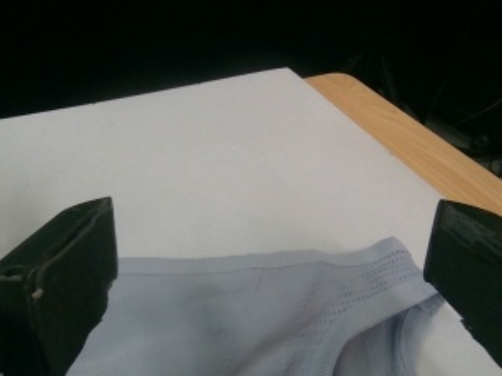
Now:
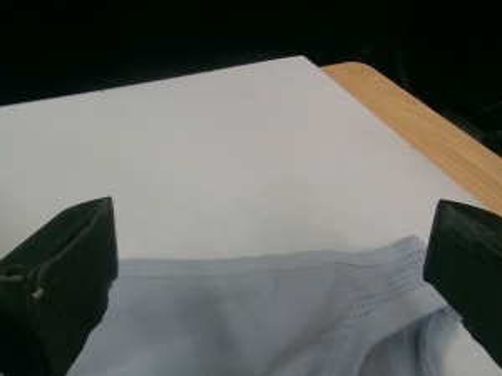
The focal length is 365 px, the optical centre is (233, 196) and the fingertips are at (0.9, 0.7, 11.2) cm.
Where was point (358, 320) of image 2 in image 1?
[337, 315]
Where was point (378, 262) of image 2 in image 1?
[358, 262]
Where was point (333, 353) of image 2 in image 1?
[313, 346]
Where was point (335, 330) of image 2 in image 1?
[315, 324]
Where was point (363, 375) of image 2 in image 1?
[341, 366]
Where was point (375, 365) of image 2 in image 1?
[354, 357]
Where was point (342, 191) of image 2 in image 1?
[325, 196]
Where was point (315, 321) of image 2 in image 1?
[295, 316]
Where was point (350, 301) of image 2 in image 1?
[330, 298]
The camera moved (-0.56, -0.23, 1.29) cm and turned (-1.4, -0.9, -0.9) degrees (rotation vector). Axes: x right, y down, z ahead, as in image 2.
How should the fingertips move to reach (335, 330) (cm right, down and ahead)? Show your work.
Match in image 1: (315, 324)
Lens distortion: small
Corrected for the turn = (315, 324) rotated by (1.4, 0.9, 0.9) degrees = (318, 316)
Parallax in x = 318 - 335 = -17 px
Pixels from centre = 318 - 233 = 85 px
Depth = (focal length * move right - pixels from centre * move ahead) / parallax = (365 * (-0.56) - 85 * 1.29) / (-17) = (-204.4 - 109.65) / (-17) = -314.05 / (-17) = 18.5 cm
Right of the camera = (x - centre x) * depth / focal length = (335 - 233) * 18.5 / 365 = 5.2 cm
Down from the camera = (y - centre y) * depth / focal length = (330 - 196) * 18.5 / 365 = 6.8 cm
From the fingertips = (right, down, depth) - fingertips = (5.2, 6.8, 18.5) - (0.9, 0.7, 11.2) = (4.3, 6.1, 7.3) cm
Between the fingers? no
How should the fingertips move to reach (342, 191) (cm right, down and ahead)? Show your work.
Match in image 1: (325, 196)
Lens distortion: small
Corrected for the turn = (325, 196) rotated by (1.4, 0.9, 0.9) degrees = (331, 189)
Parallax in x = 331 - 342 = -11 px
Pixels from centre = 331 - 233 = 98 px
Depth = (focal length * move right - pixels from centre * move ahead) / parallax = (365 * (-0.56) - 98 * 1.29) / (-11) = (-204.4 - 126.42) / (-11) = -330.82 / (-11) = 30.1 cm
Right of the camera = (x - centre x) * depth / focal length = (342 - 233) * 30.1 / 365 = 9.0 cm
Down from the camera = (y - centre y) * depth / focal length = (191 - 196) * 30.1 / 365 = -0.4 cm
From the fingertips = (right, down, depth) - fingertips = (9.0, -0.4, 30.1) - (0.9, 0.7, 11.2) = (8.1, -1.1, 18.9) cm
Between the fingers? no
